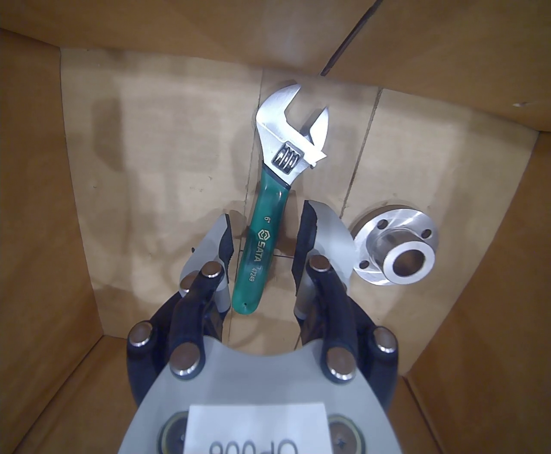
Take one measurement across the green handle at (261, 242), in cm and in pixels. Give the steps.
Physical size ~ 1.9 cm
Edge pixels: (247, 239), (275, 245)
Size in the image = sqrt((275 - 247)**2 + (245 - 239)**2) = 29 px
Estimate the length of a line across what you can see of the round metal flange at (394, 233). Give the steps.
Physical size ~ 4.9 cm
Edge pixels: (393, 205), (397, 284)
Size in the image = sqrt((397 - 393)**2 + (284 - 205)**2) = 79 px
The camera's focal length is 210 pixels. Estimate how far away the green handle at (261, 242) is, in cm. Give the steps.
Distance = focal length * physical size / size in the image = 210 * 1.9 / 29 = 13.8 cm
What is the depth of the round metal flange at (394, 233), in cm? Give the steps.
Distance = focal length * physical size / size in the image = 210 * 4.9 / 79 = 13.0 cm
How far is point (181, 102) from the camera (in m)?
0.116
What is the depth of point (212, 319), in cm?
7.5
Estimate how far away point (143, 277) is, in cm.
15.5
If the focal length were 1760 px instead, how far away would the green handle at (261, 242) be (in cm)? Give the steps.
Distance = focal length * physical size / size in the image = 1760 * 1.9 / 29 = 115.3 cm
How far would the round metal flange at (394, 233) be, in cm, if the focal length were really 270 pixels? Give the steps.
Distance = focal length * physical size / size in the image = 270 * 4.9 / 79 = 16.7 cm
